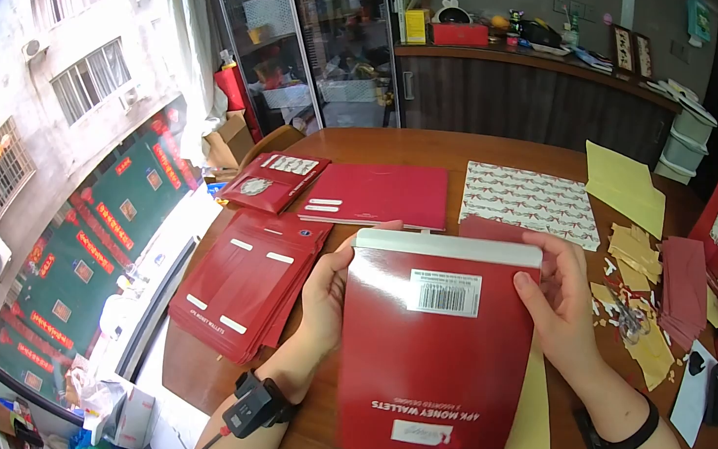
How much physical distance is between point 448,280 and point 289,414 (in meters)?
0.224

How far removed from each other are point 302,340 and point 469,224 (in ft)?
1.003

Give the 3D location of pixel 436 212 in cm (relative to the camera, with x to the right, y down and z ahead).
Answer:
(13.3, -2.3, 50.5)

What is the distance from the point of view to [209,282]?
0.461 meters

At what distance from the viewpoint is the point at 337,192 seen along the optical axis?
1.876 ft

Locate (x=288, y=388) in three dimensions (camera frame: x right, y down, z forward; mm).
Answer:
(-77, 169, 274)

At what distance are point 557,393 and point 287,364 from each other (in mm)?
324

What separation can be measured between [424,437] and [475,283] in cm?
17.4

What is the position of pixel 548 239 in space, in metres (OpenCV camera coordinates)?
(0.176, 0.011, 0.240)

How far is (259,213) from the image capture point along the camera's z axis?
574 millimetres

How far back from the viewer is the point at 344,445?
27.2cm

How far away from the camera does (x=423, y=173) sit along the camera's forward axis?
59.2cm

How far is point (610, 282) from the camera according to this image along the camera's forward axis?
0.349 metres

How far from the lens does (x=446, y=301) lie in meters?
0.273

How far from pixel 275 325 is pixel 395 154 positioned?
1.488 feet

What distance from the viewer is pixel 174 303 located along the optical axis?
443mm

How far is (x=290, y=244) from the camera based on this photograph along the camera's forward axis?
0.497 m
